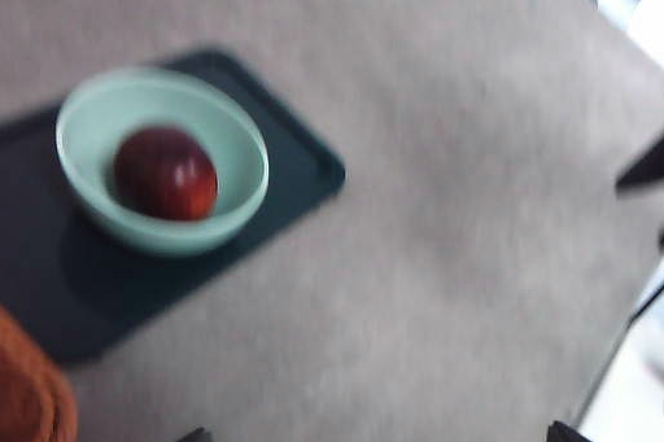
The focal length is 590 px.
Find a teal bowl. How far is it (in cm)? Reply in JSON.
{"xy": [114, 104], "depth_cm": 38.2}
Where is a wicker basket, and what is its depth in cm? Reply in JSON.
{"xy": [16, 403], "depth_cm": 27.0}
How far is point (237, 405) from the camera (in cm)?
35.8
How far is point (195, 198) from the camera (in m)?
0.367
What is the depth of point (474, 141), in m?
0.583
